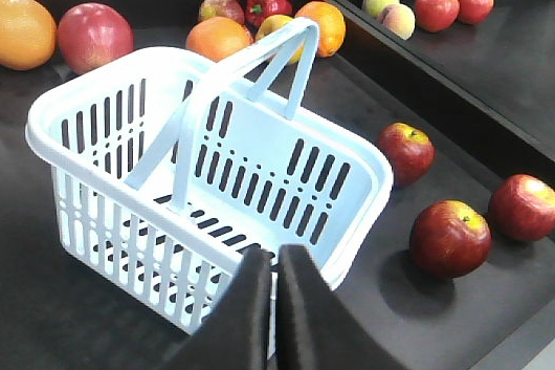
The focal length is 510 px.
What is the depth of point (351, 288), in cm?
52.1
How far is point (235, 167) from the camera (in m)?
0.535
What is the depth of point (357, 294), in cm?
51.7
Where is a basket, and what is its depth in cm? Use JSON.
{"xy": [185, 166], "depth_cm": 31.9}
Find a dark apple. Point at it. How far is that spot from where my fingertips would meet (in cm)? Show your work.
Where the fingertips would meet: pixel (275, 282), depth ≈ 12.0 cm
Dark apple: pixel (450, 236), depth ≈ 51.4 cm
Ahead = object depth - fingertip depth = 51.4 - 12.0 = 39.4 cm
Right of the fingertips ≈ 17.4 cm
Down from the fingertips ≈ 5.2 cm
Total distance = √(ahead² + right² + down²) = √(39.4² + 17.4² + 5.2²) = 43.4 cm
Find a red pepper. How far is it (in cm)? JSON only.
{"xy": [264, 3], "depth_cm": 88.6}
